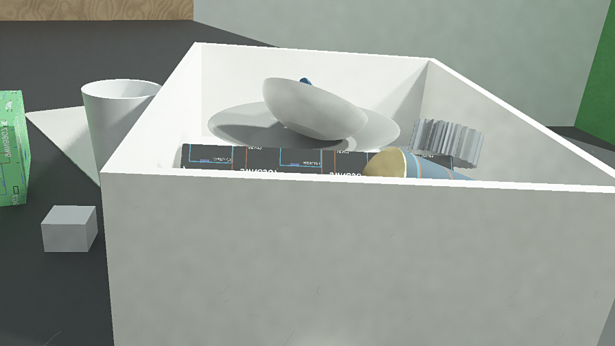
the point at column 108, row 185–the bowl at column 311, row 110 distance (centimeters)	19
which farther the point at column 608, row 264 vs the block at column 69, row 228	block at column 69, row 228
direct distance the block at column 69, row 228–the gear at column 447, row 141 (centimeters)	29
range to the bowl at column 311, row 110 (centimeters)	40
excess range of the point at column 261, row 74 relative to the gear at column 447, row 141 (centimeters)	26
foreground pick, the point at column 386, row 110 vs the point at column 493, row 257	point at column 493, row 257
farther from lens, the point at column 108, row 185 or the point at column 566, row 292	point at column 566, row 292
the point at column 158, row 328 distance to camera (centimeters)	30
